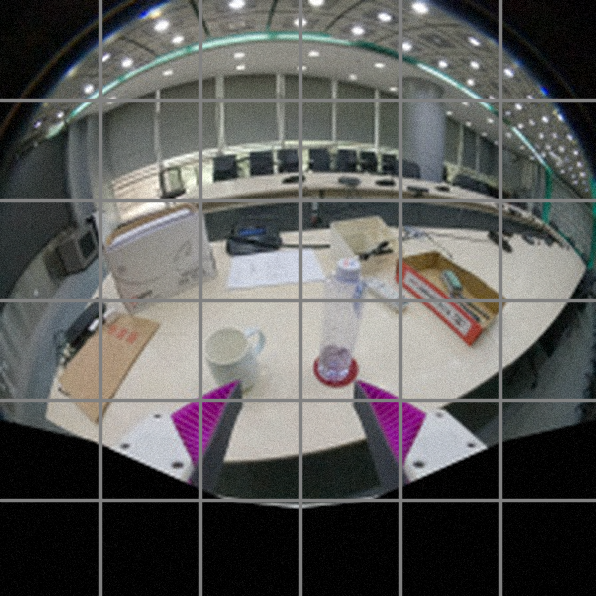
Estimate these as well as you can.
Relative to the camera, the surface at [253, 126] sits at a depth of 3.96 m.
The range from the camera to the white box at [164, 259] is 0.57 m.
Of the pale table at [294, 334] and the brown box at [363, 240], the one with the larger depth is the brown box.
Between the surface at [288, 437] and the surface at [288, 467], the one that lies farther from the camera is the surface at [288, 467].
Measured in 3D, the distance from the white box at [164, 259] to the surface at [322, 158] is 4.96 m.
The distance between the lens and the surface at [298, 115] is 4.10 m.
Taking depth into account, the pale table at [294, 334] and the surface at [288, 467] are 0.92 m apart.
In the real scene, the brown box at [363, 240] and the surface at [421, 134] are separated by 4.33 m, point to point.
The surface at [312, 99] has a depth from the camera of 3.89 m.
